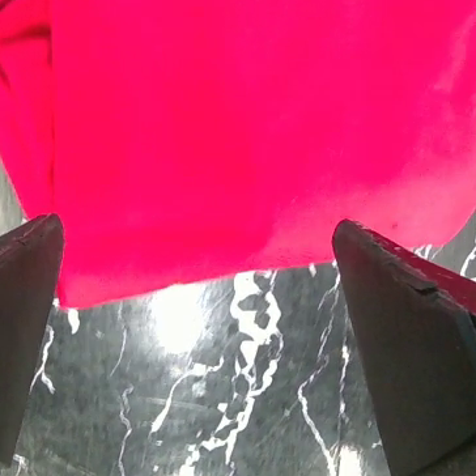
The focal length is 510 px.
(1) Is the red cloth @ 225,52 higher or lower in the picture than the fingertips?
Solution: Higher.
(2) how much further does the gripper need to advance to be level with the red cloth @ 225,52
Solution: Roughly 0.087 m.
